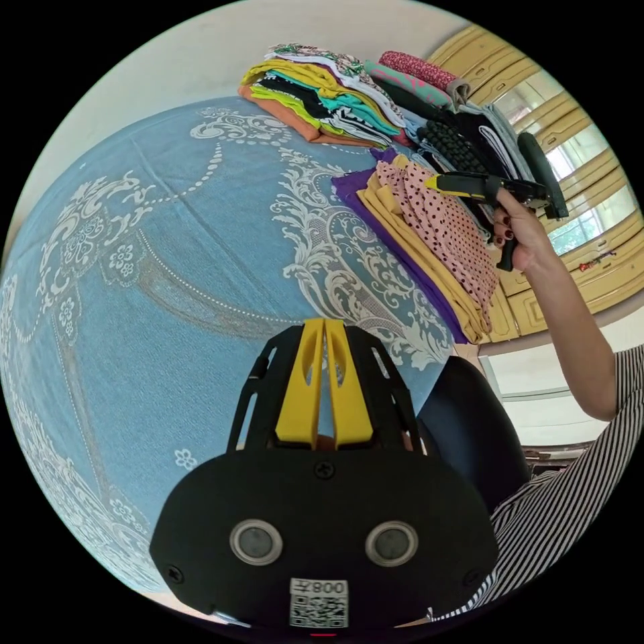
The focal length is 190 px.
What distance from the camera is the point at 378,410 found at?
2.72 inches

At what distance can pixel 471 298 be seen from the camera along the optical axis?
303 mm

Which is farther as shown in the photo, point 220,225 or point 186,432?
point 220,225

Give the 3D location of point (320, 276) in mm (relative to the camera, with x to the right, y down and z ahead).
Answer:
(-5, -70, 252)

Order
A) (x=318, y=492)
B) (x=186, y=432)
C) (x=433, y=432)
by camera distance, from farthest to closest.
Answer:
(x=433, y=432) → (x=186, y=432) → (x=318, y=492)

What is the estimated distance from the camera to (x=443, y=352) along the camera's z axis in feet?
0.996

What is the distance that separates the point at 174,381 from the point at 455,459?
435 mm

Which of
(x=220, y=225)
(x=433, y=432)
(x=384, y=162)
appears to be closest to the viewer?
(x=220, y=225)

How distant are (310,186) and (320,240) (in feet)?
0.432

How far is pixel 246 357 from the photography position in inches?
7.58

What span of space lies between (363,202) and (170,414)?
427 millimetres

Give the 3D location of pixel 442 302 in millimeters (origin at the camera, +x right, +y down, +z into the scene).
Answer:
(225, -50, 315)

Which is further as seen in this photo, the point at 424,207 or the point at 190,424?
the point at 424,207

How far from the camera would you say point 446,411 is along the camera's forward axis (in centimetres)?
27.7

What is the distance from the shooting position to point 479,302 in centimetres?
30.3

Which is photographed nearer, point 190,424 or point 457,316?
point 190,424

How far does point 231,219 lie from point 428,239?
1.124 ft

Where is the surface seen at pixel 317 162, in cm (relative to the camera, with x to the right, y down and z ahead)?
(-1.4, -36.1, 31.8)

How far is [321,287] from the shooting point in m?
0.248

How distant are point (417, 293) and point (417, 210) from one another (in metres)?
0.166

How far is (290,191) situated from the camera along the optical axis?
0.884ft

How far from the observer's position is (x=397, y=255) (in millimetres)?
315

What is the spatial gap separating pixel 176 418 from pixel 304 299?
0.671ft
